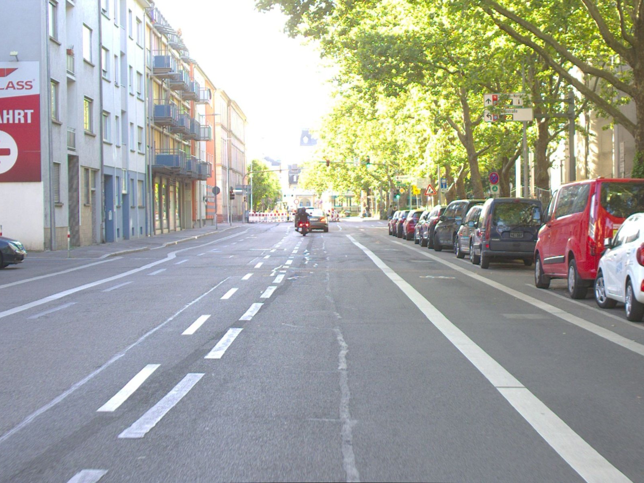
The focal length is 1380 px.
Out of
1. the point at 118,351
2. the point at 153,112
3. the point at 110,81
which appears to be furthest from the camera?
the point at 153,112

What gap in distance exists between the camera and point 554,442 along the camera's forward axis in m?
8.69

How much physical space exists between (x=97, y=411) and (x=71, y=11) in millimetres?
41270

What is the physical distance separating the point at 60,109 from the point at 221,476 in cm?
4076

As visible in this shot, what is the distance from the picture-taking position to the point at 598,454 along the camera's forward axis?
8.28 meters

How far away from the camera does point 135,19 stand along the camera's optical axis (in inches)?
2594

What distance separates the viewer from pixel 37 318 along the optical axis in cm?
1795

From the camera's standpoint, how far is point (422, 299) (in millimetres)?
20349

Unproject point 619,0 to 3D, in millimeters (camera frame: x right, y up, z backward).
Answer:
(8652, 6956, -40044)

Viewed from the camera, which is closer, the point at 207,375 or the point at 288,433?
the point at 288,433

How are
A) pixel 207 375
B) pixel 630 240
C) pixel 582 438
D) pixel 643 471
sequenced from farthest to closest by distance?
1. pixel 630 240
2. pixel 207 375
3. pixel 582 438
4. pixel 643 471

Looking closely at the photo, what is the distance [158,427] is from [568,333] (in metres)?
7.61

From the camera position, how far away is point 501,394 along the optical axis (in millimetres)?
10746

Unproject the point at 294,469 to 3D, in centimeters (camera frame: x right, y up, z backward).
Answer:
(-16, -129, -788)

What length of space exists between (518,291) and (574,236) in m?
1.93

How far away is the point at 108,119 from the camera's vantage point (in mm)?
57274

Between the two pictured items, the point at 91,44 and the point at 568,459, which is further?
the point at 91,44

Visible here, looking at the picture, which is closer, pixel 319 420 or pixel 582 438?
pixel 582 438

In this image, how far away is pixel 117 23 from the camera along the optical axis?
197 feet

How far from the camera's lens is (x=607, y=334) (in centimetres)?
1575

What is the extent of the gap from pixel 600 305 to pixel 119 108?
44.4 metres

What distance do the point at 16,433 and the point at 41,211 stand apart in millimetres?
38199

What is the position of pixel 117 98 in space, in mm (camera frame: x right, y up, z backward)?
(-8905, 6179, -60012)
